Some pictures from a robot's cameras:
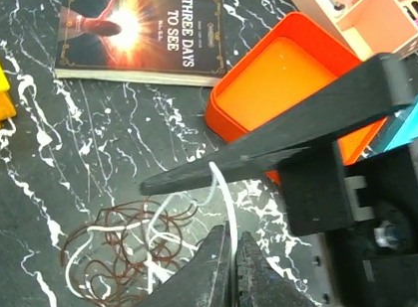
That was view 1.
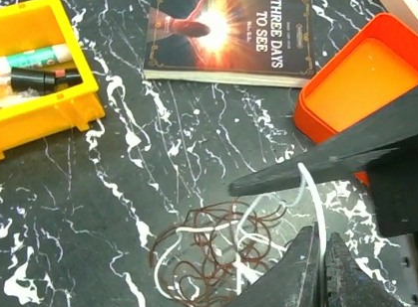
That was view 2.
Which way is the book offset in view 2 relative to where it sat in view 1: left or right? right
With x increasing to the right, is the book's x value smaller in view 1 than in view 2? yes
